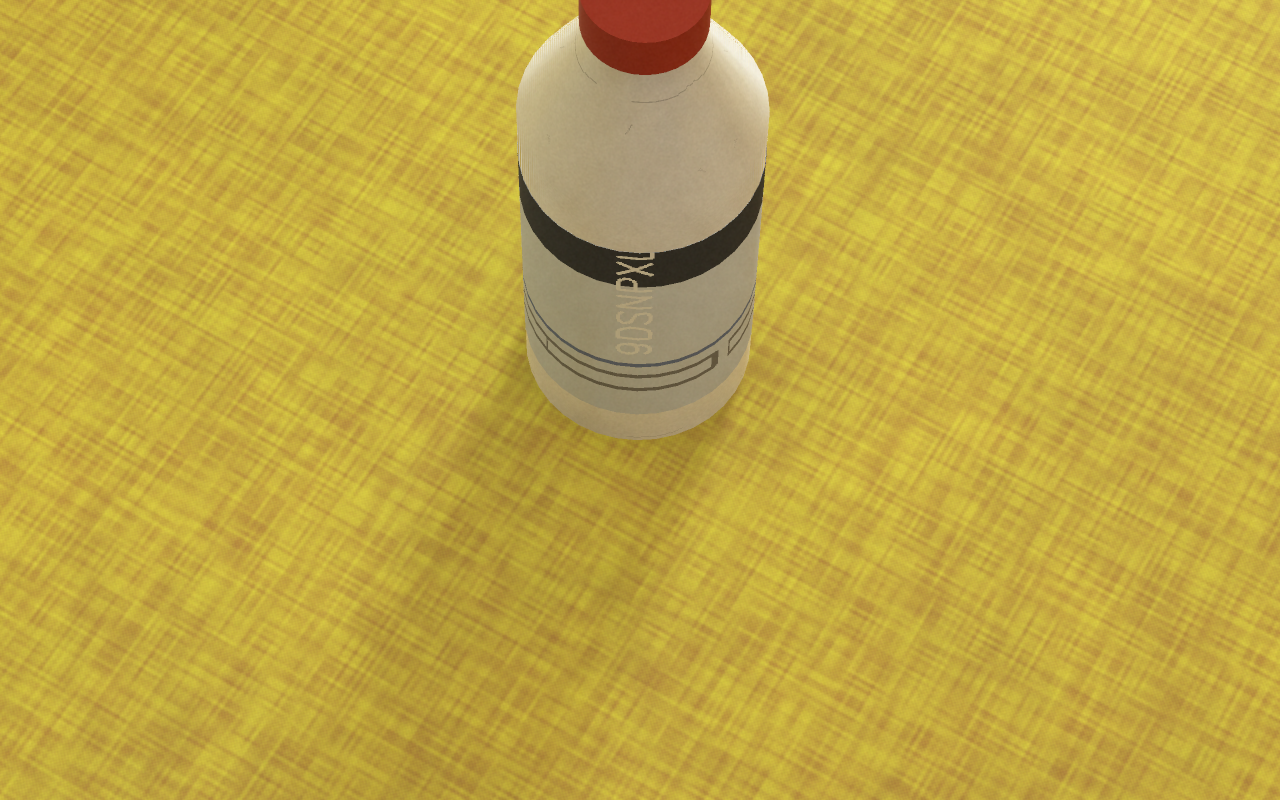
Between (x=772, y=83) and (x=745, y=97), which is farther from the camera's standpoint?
(x=772, y=83)

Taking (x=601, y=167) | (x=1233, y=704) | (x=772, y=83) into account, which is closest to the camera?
(x=601, y=167)

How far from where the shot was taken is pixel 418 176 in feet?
2.963

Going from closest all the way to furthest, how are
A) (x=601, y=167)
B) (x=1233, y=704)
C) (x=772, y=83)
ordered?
(x=601, y=167) → (x=1233, y=704) → (x=772, y=83)

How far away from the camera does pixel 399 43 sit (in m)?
0.923

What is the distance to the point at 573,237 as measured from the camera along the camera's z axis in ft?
2.565

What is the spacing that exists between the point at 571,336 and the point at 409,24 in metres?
0.143

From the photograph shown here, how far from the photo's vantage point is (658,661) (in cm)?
83.7

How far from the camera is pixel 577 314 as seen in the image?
81.4cm

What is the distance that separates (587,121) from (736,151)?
3.7cm

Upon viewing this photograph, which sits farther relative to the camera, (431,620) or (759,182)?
(431,620)

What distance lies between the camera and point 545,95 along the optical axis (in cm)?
76.4

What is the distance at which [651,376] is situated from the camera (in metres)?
0.834

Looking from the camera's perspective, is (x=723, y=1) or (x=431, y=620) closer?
(x=431, y=620)

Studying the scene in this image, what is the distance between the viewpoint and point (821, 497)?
859 mm

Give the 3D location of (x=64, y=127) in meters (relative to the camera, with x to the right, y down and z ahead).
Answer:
(-0.160, -0.076, 0.909)

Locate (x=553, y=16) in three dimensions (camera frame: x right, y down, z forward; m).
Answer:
(-0.025, -0.109, 0.928)

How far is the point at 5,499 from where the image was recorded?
856 millimetres

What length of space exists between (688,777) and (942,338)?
14.4 cm

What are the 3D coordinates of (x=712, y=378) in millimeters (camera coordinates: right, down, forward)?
(19, -6, 849)

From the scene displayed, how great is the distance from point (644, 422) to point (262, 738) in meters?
0.129

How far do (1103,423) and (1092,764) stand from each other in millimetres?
97

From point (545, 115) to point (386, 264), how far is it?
0.450ft
